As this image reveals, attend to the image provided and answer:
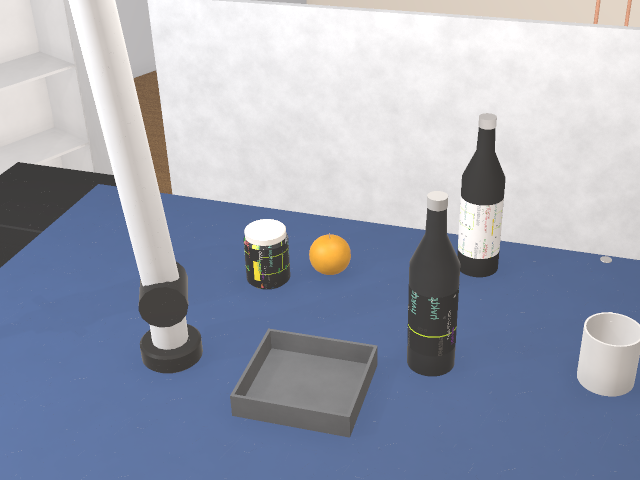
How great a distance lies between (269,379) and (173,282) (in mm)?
214

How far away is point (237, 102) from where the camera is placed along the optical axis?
2191 millimetres

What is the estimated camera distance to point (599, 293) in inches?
62.69

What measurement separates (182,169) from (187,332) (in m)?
0.963

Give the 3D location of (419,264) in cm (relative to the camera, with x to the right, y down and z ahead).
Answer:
(14.7, 3.6, 132.5)

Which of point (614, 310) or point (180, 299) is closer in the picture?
point (180, 299)

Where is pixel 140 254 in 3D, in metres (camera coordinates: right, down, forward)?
(-0.268, 0.022, 1.344)

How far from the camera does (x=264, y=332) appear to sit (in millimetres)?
1523

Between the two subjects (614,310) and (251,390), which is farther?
(614,310)

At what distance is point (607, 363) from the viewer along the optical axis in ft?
4.365

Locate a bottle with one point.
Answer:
(433,295)

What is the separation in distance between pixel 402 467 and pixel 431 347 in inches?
8.27

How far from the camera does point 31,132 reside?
10.490 feet

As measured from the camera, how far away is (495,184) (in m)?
1.554

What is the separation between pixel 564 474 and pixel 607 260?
571mm

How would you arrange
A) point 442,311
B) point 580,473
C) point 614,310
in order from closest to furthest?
point 580,473 → point 442,311 → point 614,310

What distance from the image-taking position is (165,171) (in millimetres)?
3582

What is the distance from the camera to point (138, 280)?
1673 mm
